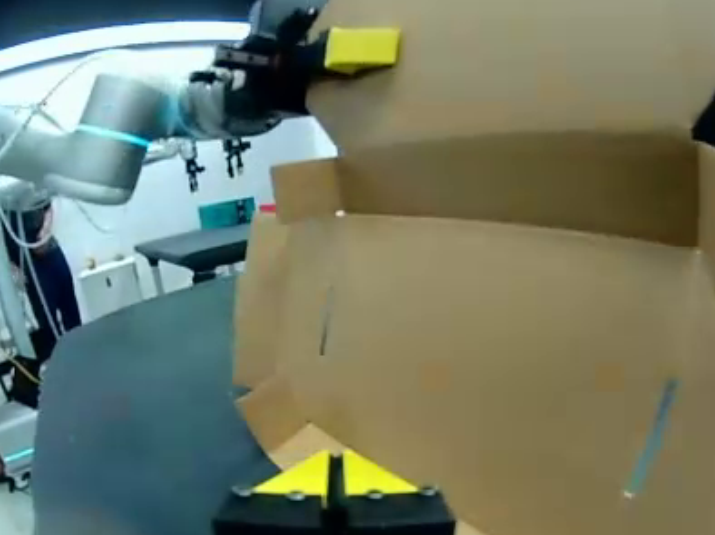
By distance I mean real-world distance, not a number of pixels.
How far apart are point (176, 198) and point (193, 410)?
3.04 metres

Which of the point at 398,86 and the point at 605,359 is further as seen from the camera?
the point at 398,86

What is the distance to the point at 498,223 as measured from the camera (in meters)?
0.16

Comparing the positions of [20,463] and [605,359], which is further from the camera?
[20,463]

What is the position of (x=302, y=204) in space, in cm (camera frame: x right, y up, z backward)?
(-3.4, 4.0, -23.2)

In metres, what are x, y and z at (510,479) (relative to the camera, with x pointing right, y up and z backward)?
(0.068, -0.089, -0.135)

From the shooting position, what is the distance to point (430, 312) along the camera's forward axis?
18.0 centimetres

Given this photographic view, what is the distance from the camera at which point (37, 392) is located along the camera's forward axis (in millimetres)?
1045

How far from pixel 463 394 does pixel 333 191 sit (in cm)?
14.6

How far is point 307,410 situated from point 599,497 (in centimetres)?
19.7

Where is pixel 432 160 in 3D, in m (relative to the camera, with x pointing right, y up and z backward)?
(0.037, 0.053, -0.179)

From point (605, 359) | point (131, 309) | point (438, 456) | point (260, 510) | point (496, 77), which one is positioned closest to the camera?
point (260, 510)

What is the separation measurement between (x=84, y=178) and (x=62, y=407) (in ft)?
0.77

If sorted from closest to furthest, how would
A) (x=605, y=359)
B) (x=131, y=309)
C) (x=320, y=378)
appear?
(x=605, y=359) → (x=320, y=378) → (x=131, y=309)

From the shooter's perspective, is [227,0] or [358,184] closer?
[358,184]

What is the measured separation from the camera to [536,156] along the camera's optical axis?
13.5 cm

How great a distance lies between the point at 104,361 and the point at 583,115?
49.8 centimetres

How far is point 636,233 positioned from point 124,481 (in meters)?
0.30

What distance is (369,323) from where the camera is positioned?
0.21m

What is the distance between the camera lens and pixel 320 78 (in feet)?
0.78

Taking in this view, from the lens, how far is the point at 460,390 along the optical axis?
163mm

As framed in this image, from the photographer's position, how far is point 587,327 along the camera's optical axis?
0.399ft

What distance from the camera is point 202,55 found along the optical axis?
2904mm
